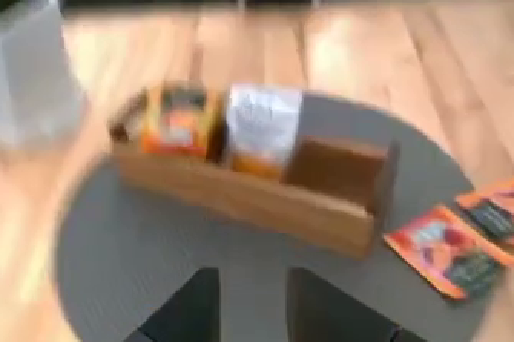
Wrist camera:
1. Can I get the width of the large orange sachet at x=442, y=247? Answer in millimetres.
77 mm.
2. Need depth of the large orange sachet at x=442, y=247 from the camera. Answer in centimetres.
39.4 cm.
